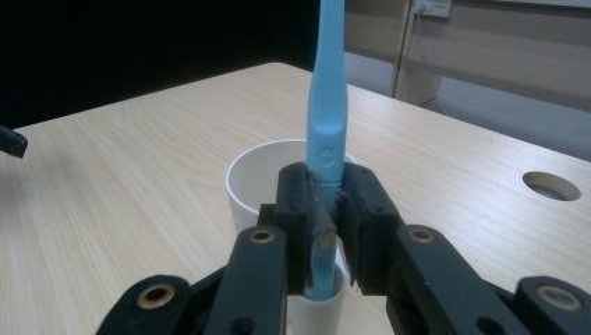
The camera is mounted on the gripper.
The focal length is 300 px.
If I'm looking through this camera, how far away is the surface at (420, 81) in cm?
=> 144.4cm
Give the 3D distance separating the surface at (41, 232) and the surface at (158, 74). Measure in cm.
=> 37.5cm
Compared with the surface at (89, 250), is the surface at (577, 172) closer to the camera? Write 1 for yes and 0 for no.
=> 0
